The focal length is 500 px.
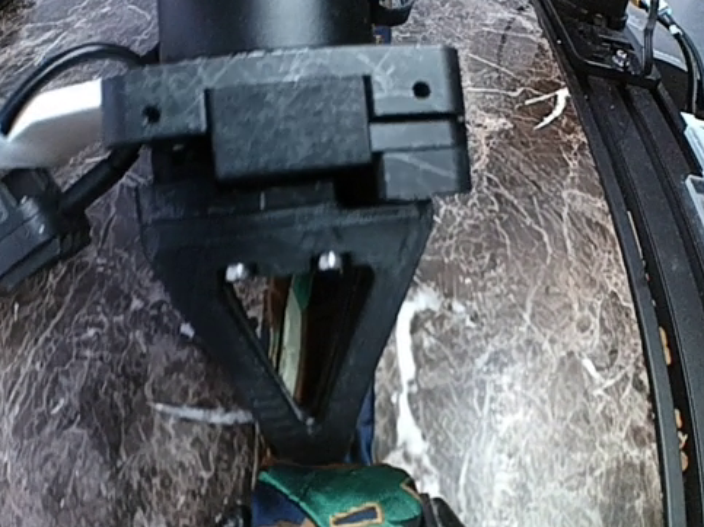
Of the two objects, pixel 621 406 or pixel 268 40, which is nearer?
pixel 268 40

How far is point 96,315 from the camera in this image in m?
0.17

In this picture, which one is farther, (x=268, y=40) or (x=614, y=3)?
(x=614, y=3)

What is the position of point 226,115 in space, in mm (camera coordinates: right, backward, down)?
(-20, -76, -24)

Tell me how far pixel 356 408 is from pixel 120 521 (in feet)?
0.28

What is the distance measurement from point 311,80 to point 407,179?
24 mm

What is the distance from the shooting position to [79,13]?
33.2cm

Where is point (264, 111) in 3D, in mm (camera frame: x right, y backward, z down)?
(-14, -78, -25)

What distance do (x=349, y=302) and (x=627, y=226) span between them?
164mm

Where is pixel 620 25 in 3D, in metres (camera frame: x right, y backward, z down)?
(0.214, -0.326, -0.186)

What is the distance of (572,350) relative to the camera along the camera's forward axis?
0.576 feet

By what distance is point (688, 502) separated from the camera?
0.460 ft

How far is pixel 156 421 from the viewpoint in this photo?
0.497ft

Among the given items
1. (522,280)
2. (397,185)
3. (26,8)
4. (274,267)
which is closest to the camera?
(397,185)

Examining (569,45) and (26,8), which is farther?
(26,8)

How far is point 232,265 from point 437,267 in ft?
0.35

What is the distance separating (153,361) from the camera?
164mm

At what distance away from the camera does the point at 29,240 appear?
0.10m

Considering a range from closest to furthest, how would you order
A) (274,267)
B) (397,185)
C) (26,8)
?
1. (397,185)
2. (274,267)
3. (26,8)

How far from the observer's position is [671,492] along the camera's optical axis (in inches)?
5.56

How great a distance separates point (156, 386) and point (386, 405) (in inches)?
3.08

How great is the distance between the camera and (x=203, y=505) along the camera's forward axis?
0.14 m

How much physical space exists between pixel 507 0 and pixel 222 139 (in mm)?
375
